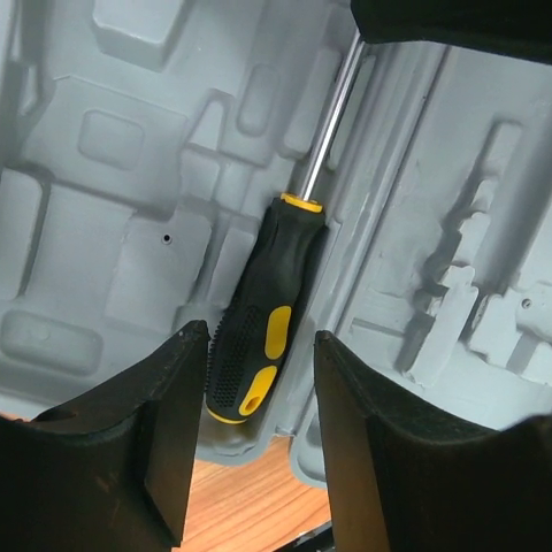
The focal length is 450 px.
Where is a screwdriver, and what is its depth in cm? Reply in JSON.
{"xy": [252, 336], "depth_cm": 14.8}
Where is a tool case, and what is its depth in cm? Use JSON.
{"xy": [140, 129], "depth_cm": 14.9}
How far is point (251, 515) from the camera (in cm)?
20.4
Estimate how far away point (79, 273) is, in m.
0.16
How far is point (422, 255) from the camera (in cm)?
16.5
